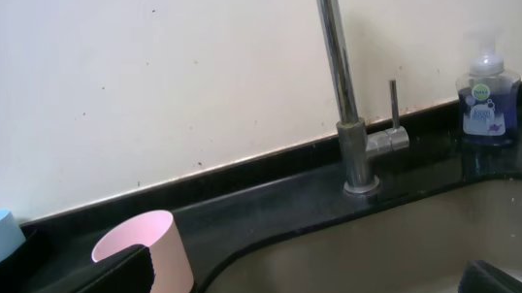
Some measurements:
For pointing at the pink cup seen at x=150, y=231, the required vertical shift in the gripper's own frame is down.
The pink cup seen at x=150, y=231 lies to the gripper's left.
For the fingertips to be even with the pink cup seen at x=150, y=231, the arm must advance 0.19 metres.
